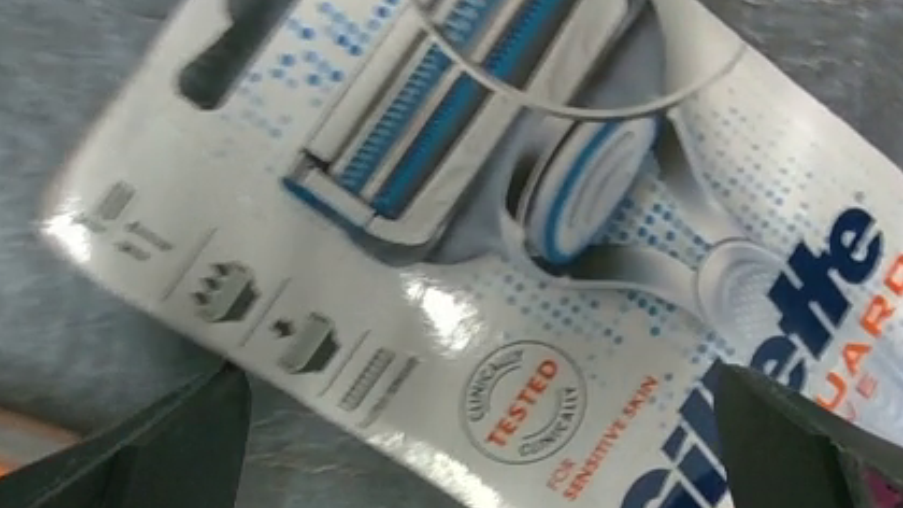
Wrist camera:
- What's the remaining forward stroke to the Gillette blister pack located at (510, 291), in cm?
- 1.4 centimeters
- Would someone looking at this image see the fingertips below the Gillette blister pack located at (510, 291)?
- yes
